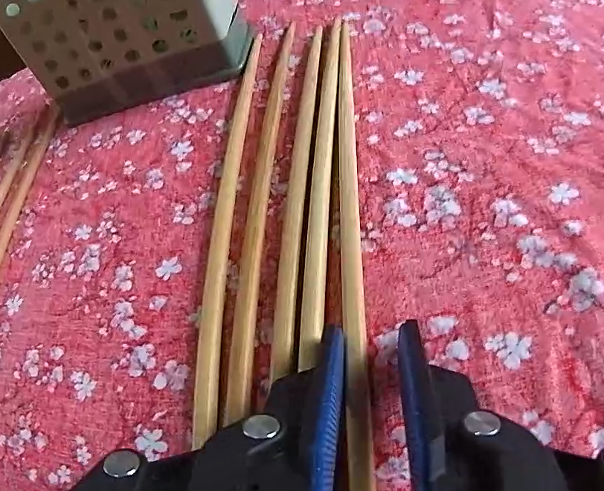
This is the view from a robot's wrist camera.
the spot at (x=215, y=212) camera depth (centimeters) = 17.3
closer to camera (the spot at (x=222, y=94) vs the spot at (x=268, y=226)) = spot at (x=268, y=226)
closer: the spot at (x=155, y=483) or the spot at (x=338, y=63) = spot at (x=155, y=483)
